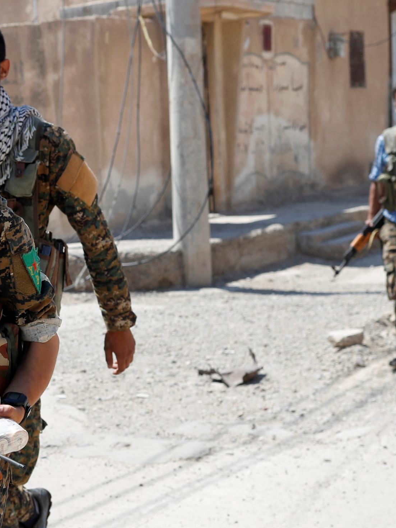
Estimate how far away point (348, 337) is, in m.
6.602
